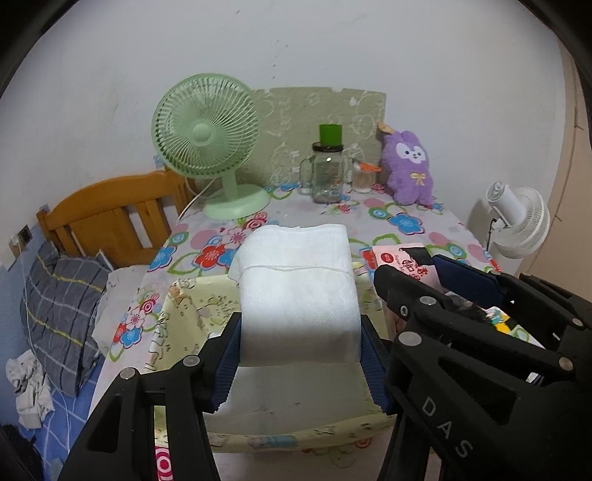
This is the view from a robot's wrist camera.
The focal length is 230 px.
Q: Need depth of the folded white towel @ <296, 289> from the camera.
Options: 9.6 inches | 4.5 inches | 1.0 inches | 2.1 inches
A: 4.5 inches
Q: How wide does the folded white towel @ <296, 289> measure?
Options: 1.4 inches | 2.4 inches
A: 2.4 inches
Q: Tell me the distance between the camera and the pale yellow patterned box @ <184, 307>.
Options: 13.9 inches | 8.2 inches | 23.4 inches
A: 8.2 inches
